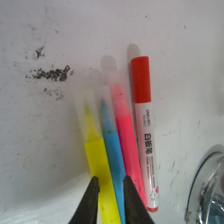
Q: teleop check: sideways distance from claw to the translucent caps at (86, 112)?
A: Left: 19 mm.
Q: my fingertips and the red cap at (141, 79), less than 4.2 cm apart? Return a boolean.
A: False
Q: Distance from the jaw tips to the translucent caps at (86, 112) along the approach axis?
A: 27 mm.
